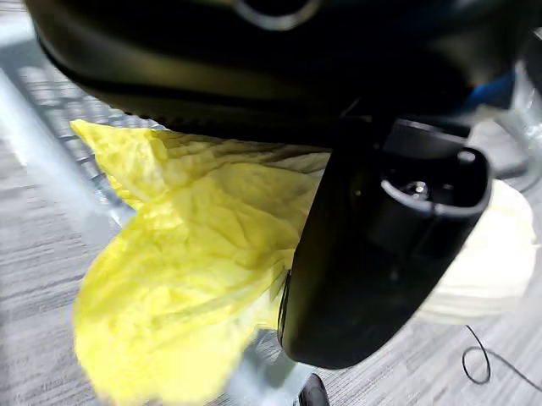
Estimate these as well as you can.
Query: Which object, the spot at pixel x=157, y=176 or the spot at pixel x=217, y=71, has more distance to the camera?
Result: spot at pixel x=157, y=176
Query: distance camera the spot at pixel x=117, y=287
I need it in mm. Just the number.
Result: 91
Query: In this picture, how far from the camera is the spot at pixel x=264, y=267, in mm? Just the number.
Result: 91
